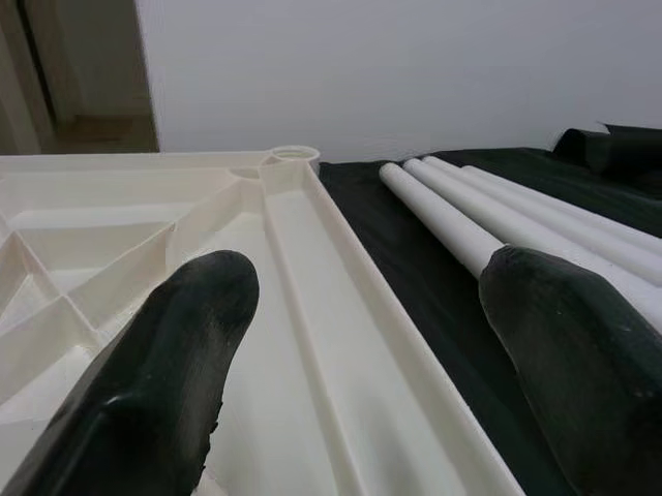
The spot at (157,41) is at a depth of 455 millimeters.
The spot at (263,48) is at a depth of 490 millimeters.
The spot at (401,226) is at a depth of 422 millimeters.
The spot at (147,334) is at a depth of 63 millimeters.
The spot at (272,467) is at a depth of 175 millimeters.
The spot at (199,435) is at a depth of 69 millimeters.
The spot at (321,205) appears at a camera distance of 385 millimeters.
